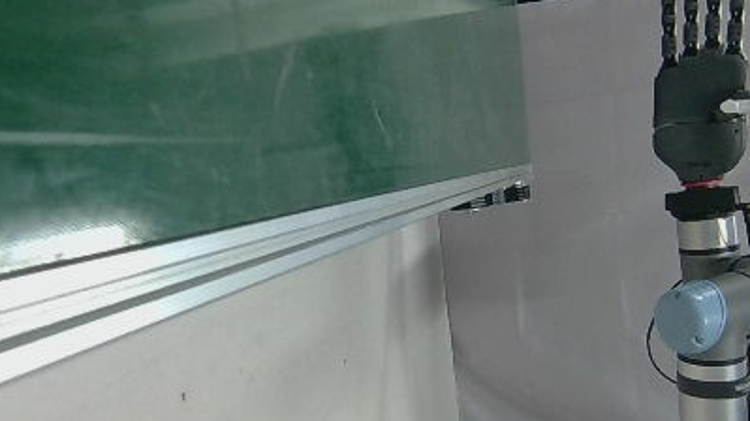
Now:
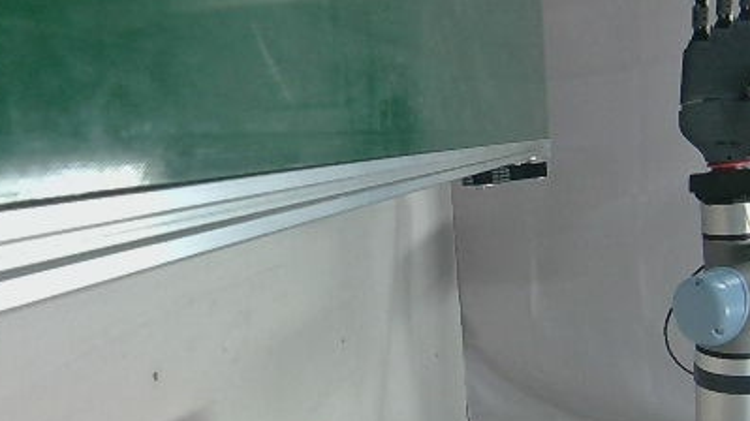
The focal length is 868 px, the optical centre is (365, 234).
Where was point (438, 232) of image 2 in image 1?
[428, 254]
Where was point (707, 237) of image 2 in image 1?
[684, 252]
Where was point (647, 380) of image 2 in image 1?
[632, 392]
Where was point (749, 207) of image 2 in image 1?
[721, 223]
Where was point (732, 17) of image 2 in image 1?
[698, 46]
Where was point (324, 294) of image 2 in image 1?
[327, 317]
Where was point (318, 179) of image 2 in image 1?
[352, 212]
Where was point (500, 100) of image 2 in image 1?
[488, 130]
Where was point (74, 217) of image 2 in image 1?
[198, 250]
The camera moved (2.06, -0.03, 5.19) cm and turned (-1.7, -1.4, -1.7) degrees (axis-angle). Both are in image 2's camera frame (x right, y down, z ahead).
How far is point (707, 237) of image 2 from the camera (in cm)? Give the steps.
Match in image 1: (684, 252)
Lens distortion: small
With the camera's turn undone = (684, 252) rotated by (1.7, 1.4, 1.7) degrees = (708, 236)
Shift in x = 708 - 707 = 1 px, too small to triangulate
Depth ~ 105.7 cm
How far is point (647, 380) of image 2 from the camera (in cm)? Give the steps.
Match in image 1: (632, 392)
Lens distortion: small
With the camera's turn undone = (632, 392) rotated by (1.7, 1.4, 1.7) degrees = (650, 375)
Shift in y = 375 - 380 = -5 px, too small to triangulate
Depth ~ 142.1 cm
